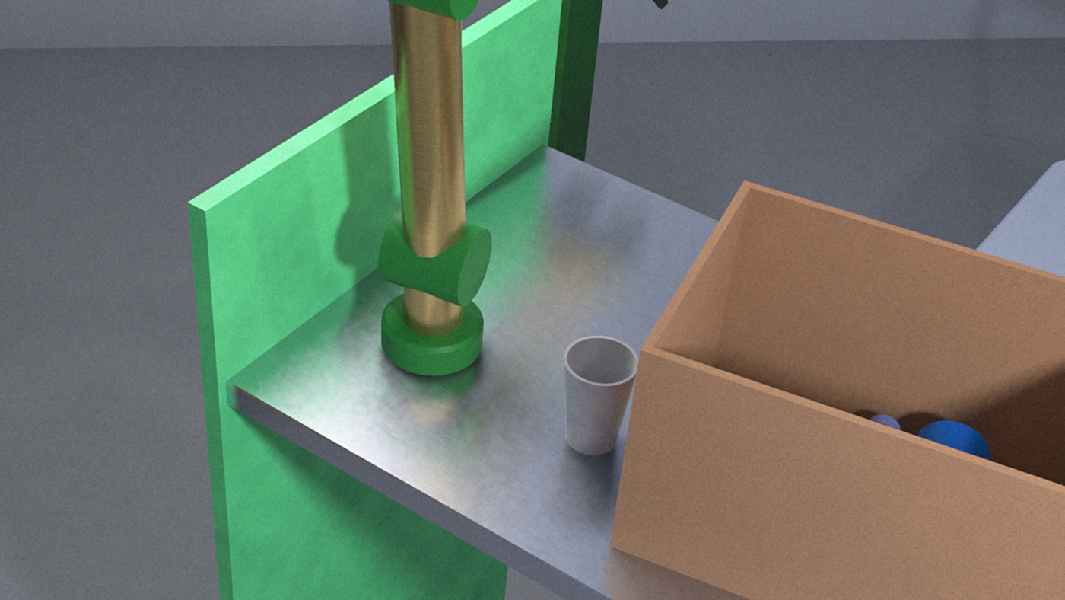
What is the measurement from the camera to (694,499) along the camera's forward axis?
1.241m

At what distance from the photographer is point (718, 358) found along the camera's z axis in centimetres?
148.0

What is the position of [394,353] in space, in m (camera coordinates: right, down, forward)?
(-0.130, 0.051, 1.459)

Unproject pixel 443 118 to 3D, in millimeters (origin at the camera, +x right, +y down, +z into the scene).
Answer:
(-73, -150, 1280)

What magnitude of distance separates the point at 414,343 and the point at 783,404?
1.381 feet

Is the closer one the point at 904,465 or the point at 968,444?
the point at 904,465

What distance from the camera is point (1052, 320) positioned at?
1.307m

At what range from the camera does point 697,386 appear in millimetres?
1172

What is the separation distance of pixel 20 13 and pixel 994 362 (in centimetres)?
282.9

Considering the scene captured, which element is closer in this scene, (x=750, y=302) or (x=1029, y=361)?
(x=1029, y=361)

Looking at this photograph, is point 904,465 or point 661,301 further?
point 661,301

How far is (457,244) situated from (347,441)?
202 millimetres

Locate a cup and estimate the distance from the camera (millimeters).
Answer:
(594, 400), 1345 millimeters

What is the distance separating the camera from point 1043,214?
2591 mm

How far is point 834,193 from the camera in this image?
3416 millimetres

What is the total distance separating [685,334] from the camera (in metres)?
1.285

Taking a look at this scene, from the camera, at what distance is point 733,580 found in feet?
4.180

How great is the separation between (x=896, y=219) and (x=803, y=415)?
2.303m
